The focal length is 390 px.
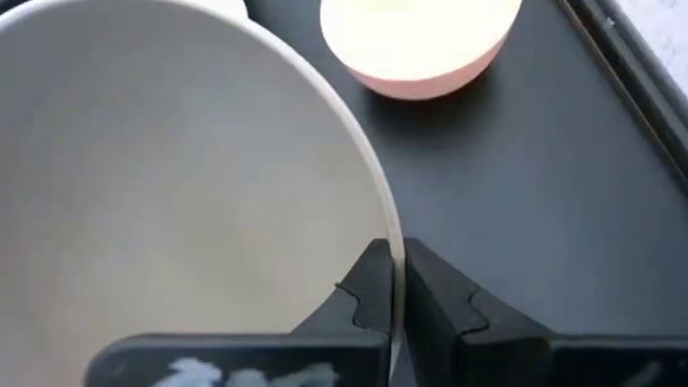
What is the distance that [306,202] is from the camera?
0.418ft

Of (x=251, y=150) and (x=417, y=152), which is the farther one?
(x=417, y=152)

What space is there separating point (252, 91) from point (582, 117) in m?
0.29

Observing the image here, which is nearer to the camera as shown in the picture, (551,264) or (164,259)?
(164,259)

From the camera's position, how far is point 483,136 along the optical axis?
317 millimetres

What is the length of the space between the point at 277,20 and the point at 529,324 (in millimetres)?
436

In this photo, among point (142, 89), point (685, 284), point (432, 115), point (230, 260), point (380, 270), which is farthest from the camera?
point (432, 115)

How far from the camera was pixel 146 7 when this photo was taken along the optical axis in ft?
0.33

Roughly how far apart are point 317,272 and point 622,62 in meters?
0.31

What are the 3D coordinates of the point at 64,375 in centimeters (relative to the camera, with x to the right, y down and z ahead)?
(-10.0, 6.5, 14.1)

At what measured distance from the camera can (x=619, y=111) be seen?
0.29m

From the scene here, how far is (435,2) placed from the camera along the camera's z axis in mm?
343

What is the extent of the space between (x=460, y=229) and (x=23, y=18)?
0.893 ft

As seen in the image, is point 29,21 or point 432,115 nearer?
point 29,21

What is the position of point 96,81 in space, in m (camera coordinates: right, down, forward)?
(-0.076, -0.035, 0.119)

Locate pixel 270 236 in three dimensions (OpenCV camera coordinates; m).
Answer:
(-0.026, 0.015, 0.139)

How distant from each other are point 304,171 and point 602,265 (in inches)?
9.66

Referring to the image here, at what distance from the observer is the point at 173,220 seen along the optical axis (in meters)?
0.15

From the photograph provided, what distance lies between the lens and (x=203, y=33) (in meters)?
0.10

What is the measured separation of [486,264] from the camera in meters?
0.28

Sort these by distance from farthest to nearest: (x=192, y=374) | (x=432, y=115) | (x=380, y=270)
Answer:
1. (x=432, y=115)
2. (x=380, y=270)
3. (x=192, y=374)

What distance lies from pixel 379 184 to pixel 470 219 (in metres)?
0.22

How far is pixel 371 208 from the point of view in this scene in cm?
10.9
